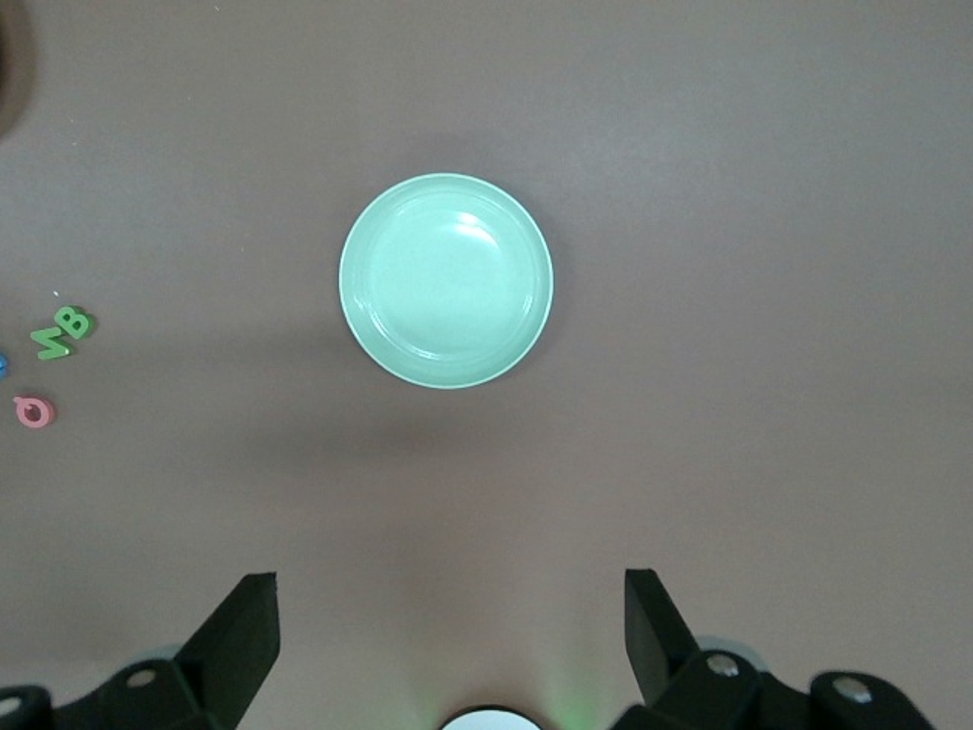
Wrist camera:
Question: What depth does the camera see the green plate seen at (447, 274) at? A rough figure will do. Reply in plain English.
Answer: Measured from the camera, the green plate seen at (447, 274) is 0.56 metres away.

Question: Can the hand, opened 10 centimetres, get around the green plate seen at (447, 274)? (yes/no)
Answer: No

